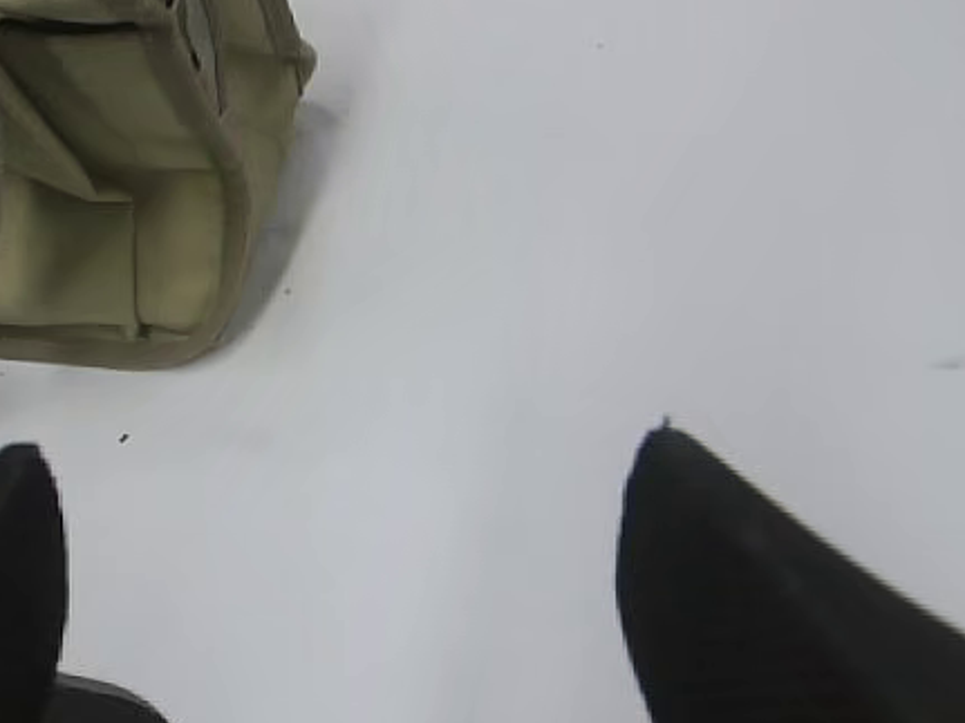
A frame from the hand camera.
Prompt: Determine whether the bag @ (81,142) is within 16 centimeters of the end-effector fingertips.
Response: No.

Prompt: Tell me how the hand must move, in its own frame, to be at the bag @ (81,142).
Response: 8.0 centimeters left; 2.7 centimeters down; 24.5 centimeters forward.

